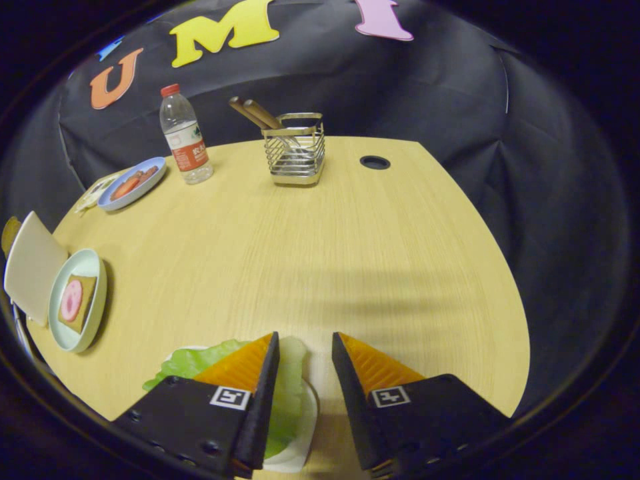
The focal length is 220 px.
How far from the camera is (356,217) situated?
261 millimetres

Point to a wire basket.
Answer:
(295,156)

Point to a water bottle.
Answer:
(187, 137)

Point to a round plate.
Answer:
(98,267)

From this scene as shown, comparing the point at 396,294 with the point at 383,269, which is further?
the point at 383,269

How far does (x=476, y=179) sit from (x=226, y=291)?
796 mm

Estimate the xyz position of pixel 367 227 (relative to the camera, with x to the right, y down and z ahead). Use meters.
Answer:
(0.056, -0.017, 0.248)

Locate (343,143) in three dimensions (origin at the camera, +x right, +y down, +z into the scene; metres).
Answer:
(0.052, -0.239, 0.417)

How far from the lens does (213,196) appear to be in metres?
0.315

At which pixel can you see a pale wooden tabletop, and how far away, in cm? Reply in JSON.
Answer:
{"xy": [341, 255], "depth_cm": 22.3}

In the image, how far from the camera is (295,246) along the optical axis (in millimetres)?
233

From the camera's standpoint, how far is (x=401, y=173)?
326mm

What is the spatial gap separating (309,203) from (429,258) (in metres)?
0.171

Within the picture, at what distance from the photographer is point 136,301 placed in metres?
0.170

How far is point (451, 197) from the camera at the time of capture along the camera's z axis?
282 mm

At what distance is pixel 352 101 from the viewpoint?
479 millimetres

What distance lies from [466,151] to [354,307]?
0.696 metres

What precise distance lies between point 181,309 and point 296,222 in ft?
0.577

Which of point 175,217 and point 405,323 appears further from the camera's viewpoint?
point 175,217

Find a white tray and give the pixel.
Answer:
(306, 433)

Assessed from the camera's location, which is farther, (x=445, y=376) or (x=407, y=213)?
(x=407, y=213)

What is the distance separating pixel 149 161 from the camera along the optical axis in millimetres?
405
